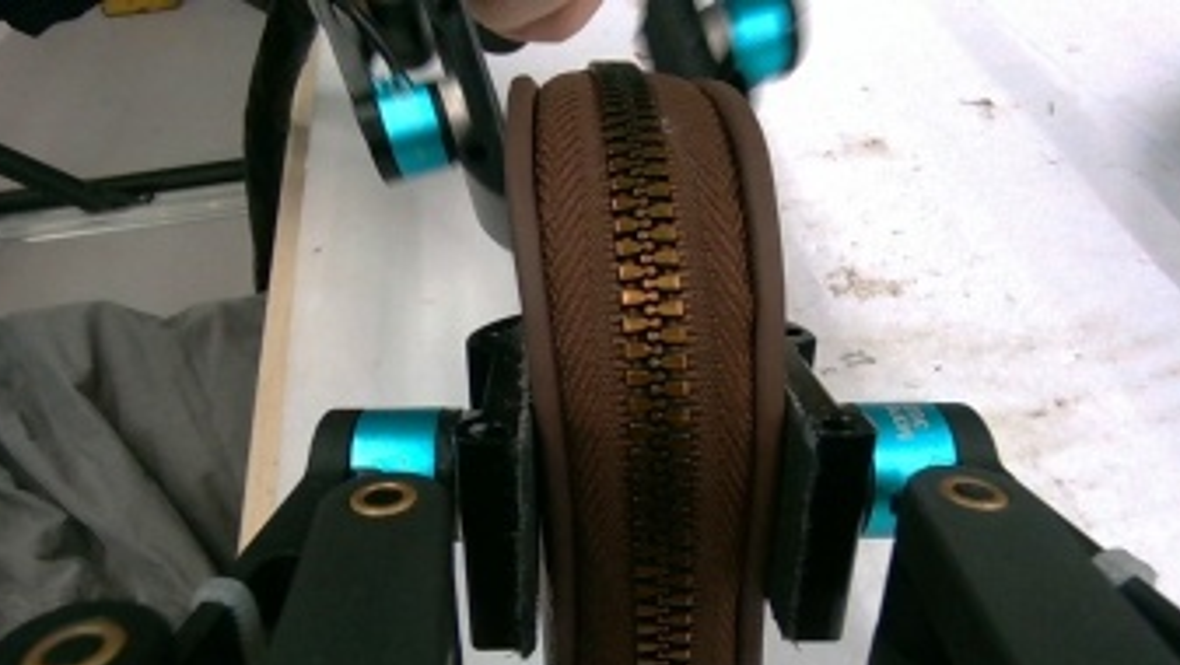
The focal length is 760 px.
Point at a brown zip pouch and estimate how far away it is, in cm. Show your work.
Pixel: (639, 159)
Edge pixels: (539, 437), (783, 417)
Size in the image = sqrt((783 - 539)^2 + (437 - 417)^2) = 245 px
Real size: about 2.9 cm
Distance = focal length * real size / size in the image = 760 * 2.9 / 245 = 9.0 cm
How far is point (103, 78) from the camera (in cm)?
177.1
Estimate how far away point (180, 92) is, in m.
1.693
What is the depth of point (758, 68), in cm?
12.9
